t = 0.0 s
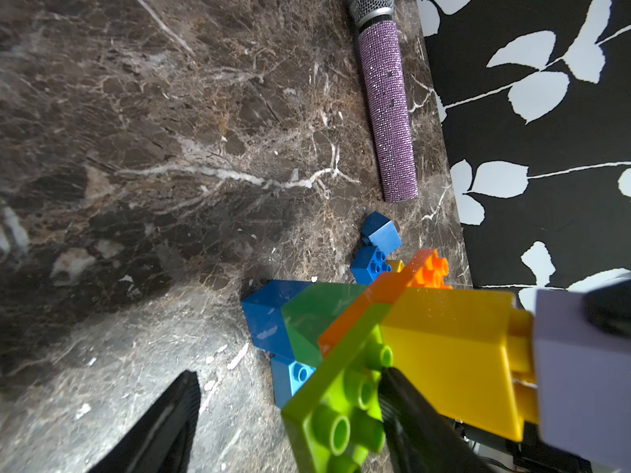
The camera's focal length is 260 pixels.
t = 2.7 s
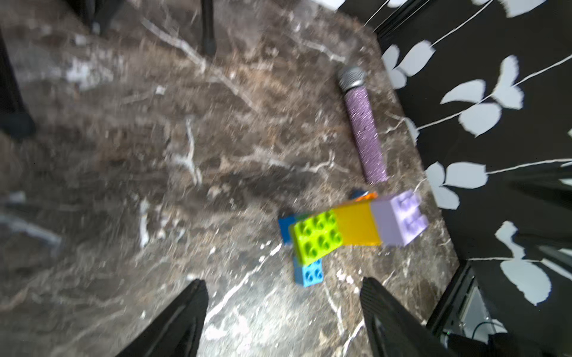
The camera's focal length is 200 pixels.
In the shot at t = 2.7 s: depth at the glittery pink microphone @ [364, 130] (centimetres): 39
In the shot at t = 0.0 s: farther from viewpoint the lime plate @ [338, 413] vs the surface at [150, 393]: surface at [150, 393]
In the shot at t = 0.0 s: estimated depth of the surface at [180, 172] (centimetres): 15
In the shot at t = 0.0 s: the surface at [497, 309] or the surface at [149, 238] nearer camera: surface at [497, 309]
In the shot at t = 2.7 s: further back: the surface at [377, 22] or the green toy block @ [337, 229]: surface at [377, 22]
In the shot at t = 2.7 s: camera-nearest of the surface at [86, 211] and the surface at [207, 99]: surface at [86, 211]
